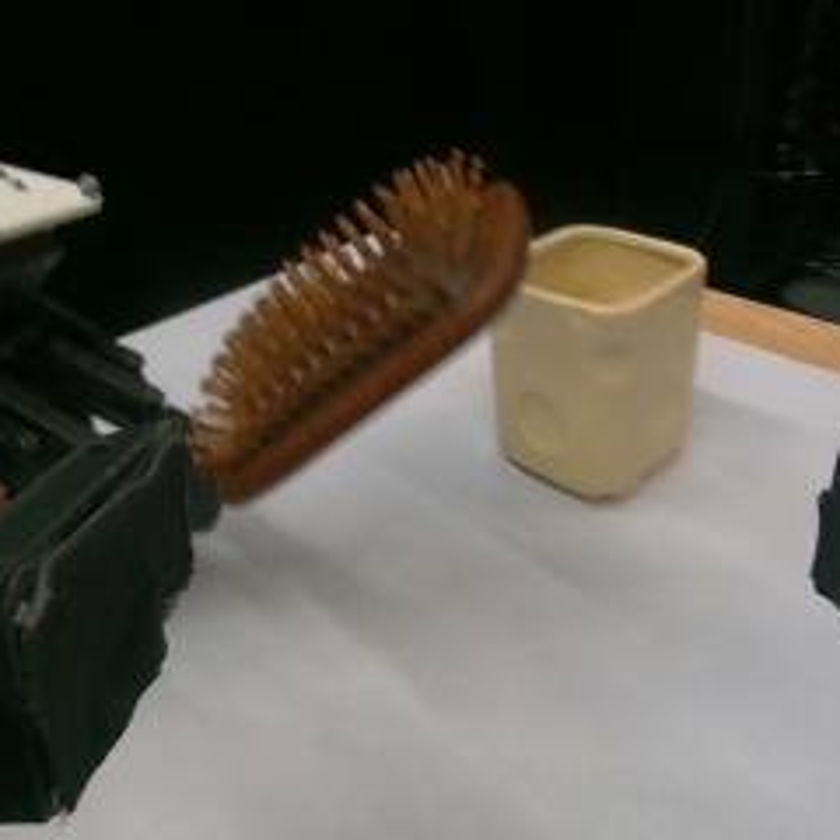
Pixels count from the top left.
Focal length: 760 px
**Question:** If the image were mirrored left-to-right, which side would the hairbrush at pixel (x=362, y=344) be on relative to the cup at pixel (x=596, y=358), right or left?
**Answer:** Right.

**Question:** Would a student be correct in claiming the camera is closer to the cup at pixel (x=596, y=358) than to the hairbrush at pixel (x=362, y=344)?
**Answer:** No.

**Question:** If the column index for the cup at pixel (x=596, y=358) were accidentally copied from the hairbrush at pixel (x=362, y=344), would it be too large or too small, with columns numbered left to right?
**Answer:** Too small.

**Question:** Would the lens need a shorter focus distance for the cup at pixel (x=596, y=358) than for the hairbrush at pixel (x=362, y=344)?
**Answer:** No.

